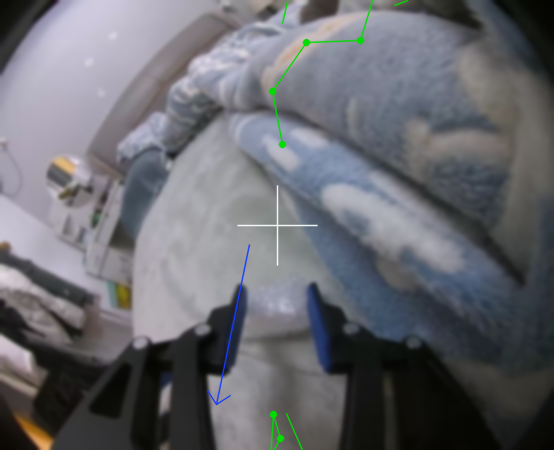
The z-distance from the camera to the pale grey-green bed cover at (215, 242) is 0.246 m.
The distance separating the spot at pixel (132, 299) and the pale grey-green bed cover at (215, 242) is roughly 0.403 m.
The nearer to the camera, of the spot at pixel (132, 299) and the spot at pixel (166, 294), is the spot at pixel (166, 294).
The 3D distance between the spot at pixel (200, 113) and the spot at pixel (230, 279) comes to 0.673 m.
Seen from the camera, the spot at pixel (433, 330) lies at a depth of 0.054 m.
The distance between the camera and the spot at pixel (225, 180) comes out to 0.306 m.
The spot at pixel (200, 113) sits 0.628 m from the camera.
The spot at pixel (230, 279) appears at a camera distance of 0.196 m.
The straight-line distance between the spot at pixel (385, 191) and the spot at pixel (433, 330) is 0.053 m.
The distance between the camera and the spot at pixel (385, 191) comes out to 0.063 m.
